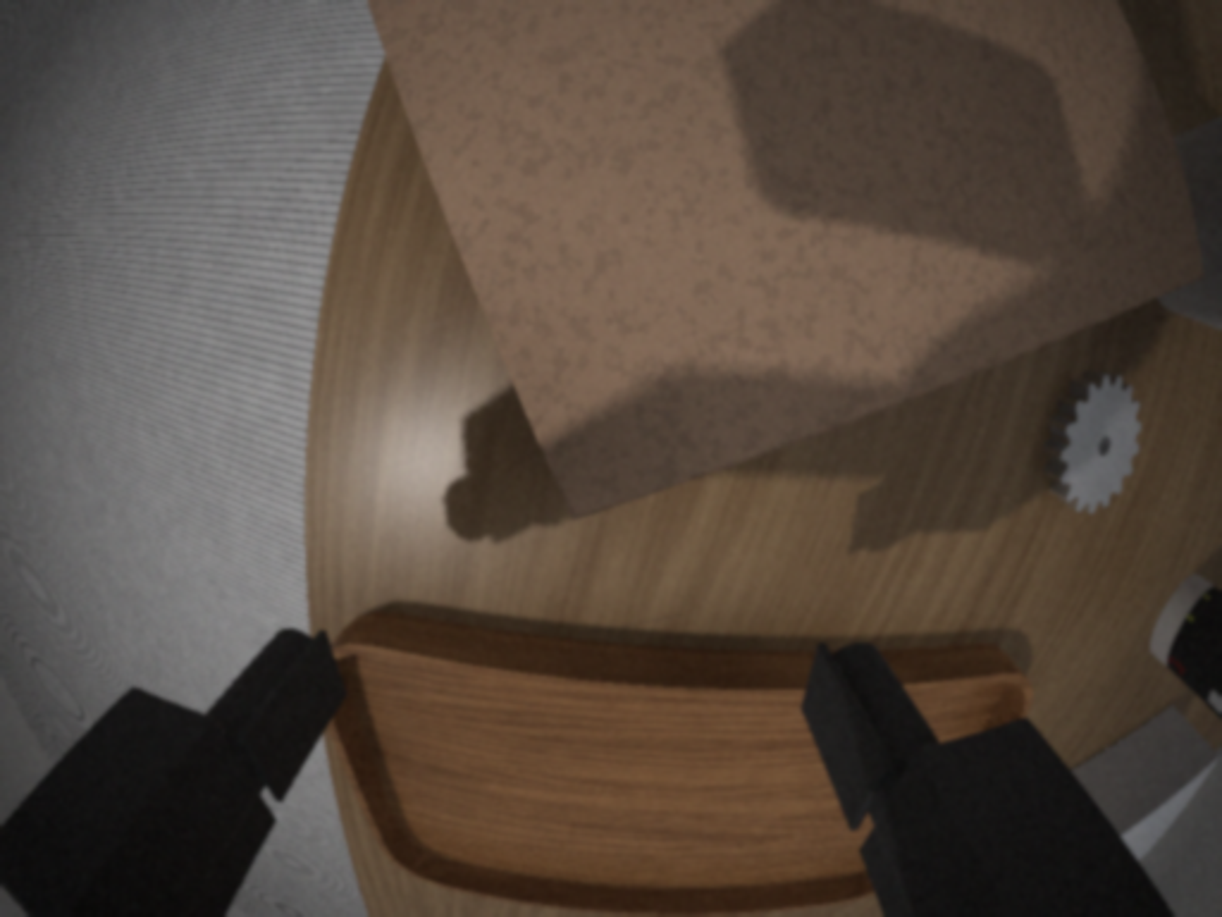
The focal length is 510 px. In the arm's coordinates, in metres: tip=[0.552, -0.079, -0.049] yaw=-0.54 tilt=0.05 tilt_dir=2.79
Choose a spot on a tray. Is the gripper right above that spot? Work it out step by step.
Tray: at (619, 765)
Where the gripper would land: (587, 567)
Offset right in the picture ≈ 0.010 m
Offset up in the picture ≈ -0.083 m
Picture right, in the arm's axes = (cos(yaw), sin(yaw)) = (cos(-0.54), sin(-0.54)) = (0.858, -0.514)
Picture up, in the arm's axes = (-sin(yaw), cos(yaw)) = (0.514, 0.858)
Move = offset right · picture right + offset up · picture up = 0.010 · (0.858, -0.514) + (-0.083) · (0.514, 0.858) = (-0.034, -0.076) m
Goal = tip + move = (0.552, -0.079) + (-0.034, -0.076) = (0.518, -0.155) m
Distance to move = √((-0.034)² + (-0.076)²) = 0.083 m
Lined up (within 0.02 m)? 0.083 ≥ 0.02, so no
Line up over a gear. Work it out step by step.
Gear: at (1079, 440)
Where the gripper would land: (587, 567)
Offset right in the picture ≈ 0.153 m
Offset up in the picture ≈ 0.045 m
Picture right, in the arm's axes = (cos(yaw), sin(yaw)) = (cos(-0.54), sin(-0.54)) = (0.858, -0.514)
Picture up, in the arm's axes = (-sin(yaw), cos(yaw)) = (0.514, 0.858)
Move = offset right · picture right + offset up · picture up = 0.153 · (0.858, -0.514) + 0.045 · (0.514, 0.858) = (0.154, -0.040) m
Goal = tip + move = (0.552, -0.079) + (0.154, -0.040) = (0.706, -0.119) m
Distance to move = √(0.154² + (-0.040)²) = 0.159 m
Lined up before moving (within 0.02 m)? 0.159 ≥ 0.02, so no
